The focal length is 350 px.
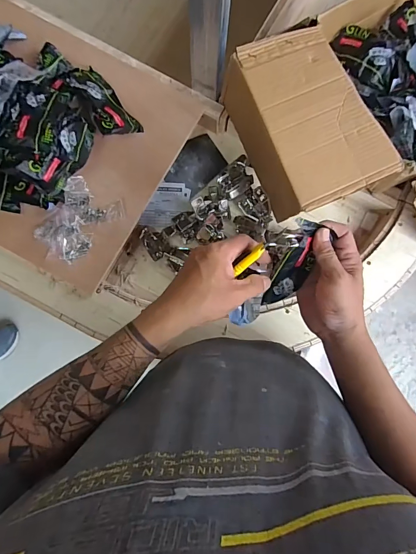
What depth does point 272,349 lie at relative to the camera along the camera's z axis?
1.417 ft

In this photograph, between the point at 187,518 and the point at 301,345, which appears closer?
the point at 187,518

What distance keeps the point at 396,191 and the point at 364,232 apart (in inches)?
3.51

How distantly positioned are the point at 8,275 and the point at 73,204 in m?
0.152

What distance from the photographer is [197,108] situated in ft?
1.974

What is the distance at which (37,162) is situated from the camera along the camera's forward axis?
50.3 centimetres

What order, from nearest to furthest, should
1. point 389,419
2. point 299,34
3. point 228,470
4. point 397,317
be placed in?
point 228,470, point 389,419, point 299,34, point 397,317

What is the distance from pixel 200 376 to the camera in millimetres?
352

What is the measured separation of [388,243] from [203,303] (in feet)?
1.272

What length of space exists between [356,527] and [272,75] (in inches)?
20.44

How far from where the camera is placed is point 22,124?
0.492 meters

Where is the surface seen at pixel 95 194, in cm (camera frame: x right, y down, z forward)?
(-18.3, -13.4, 56.7)

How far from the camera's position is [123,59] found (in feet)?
2.024

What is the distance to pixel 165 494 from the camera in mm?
208

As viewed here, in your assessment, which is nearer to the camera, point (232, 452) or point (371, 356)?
point (232, 452)

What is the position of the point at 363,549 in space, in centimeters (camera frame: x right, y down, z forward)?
(8.4, 14.6, 18.9)

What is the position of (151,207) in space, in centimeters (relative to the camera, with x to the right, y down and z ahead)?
(-10.2, -12.7, 63.0)

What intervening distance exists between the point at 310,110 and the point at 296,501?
1.570ft

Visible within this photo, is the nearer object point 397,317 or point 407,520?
point 407,520

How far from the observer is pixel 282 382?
1.168ft

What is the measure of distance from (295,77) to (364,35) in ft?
0.598

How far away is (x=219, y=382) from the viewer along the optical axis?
0.343 meters

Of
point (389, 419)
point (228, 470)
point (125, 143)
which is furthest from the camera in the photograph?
point (125, 143)
